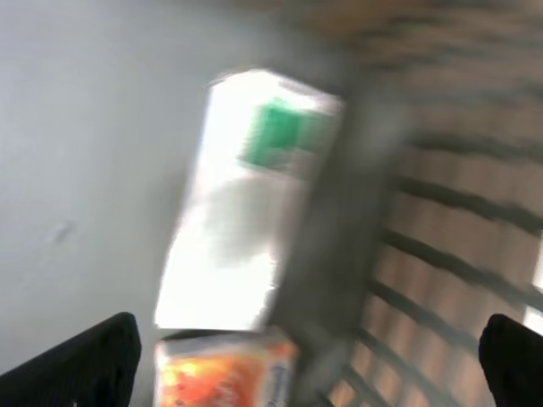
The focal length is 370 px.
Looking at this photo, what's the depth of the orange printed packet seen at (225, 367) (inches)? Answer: Around 7.6 inches
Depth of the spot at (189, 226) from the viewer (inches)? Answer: Around 7.6 inches
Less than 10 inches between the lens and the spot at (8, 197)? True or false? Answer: True
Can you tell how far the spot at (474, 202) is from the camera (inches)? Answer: Around 7.2 inches
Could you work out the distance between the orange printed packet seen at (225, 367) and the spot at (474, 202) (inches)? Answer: Around 6.1 inches
